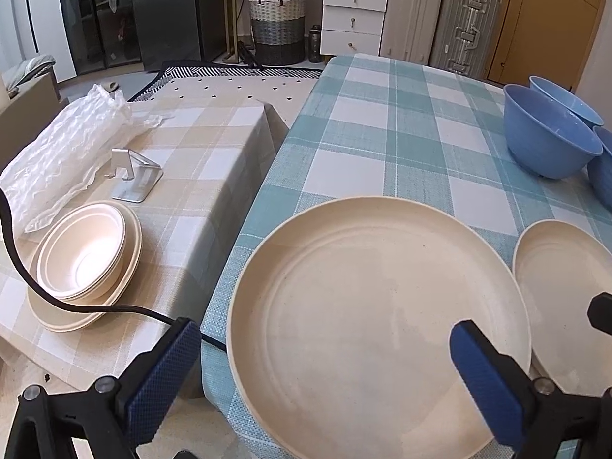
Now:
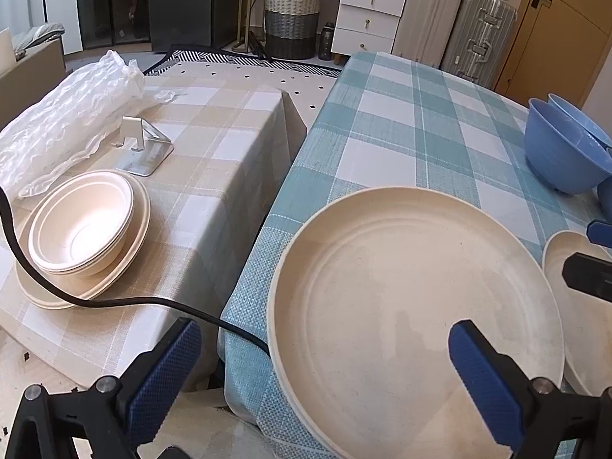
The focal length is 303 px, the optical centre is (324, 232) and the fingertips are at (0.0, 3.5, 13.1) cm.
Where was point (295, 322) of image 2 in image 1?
[255, 332]
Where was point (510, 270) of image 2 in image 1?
[477, 271]
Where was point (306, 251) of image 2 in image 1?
[265, 267]
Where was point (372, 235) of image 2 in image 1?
[332, 246]
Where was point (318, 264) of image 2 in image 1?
[278, 278]
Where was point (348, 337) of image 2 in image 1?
[305, 344]
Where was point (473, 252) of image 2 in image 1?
[437, 254]
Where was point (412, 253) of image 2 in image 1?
[372, 260]
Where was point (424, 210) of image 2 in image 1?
[386, 217]
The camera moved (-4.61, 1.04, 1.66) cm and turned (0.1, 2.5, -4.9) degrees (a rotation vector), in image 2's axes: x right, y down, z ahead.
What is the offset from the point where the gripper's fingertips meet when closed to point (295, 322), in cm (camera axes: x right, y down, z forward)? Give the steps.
In image 1: (255, 332)
Lens distortion: small
With the camera's turn undone = (255, 332) rotated by (-0.1, -2.5, 4.9) degrees = (232, 327)
Parallax in x = 232 - 295 = -63 px
Pixels from centre = 232 - 324 = -92 px
Depth = (focal length * move right - pixels from centre * move ahead) / parallax = (303 * (-4.61) - (-92) * 1.66) / (-63) = (-1396.83 - (-152.72)) / (-63) = -1244.11 / (-63) = 19.7 cm
Right of the camera ≈ -1.9 cm
Down from the camera ≈ 6.1 cm
Offset = (right, down, depth) - fingertips = (-1.9, 6.1, 19.7) - (0.0, 3.5, 13.1) = (-1.9, 2.6, 6.6) cm
Between the fingers? no
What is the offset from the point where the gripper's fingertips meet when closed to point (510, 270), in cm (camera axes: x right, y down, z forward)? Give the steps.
In image 1: (477, 271)
Lens distortion: too large to triangulate
Depth by eye ≈ 23.8 cm
Right of the camera ≈ 17.0 cm
Down from the camera ≈ 3.5 cm
Offset = (right, down, depth) - fingertips = (17.0, 3.5, 23.8) - (0.0, 3.5, 13.1) = (17.0, 0.0, 10.7) cm
Between the fingers? no
